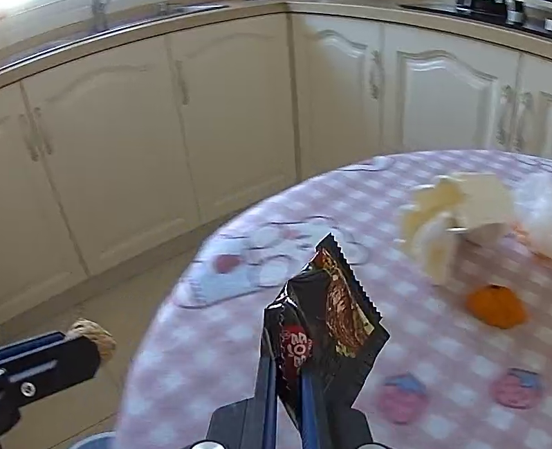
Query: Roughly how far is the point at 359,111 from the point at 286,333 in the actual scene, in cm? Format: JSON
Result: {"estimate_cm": 121.1}
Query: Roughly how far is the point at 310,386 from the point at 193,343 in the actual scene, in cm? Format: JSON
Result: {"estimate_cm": 15.2}
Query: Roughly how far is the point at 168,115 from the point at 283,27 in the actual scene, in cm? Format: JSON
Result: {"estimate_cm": 48.8}
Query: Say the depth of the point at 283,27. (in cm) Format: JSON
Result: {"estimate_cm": 132.9}
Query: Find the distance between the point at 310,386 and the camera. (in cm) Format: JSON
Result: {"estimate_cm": 10.2}
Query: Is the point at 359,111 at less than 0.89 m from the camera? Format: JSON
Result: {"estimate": false}
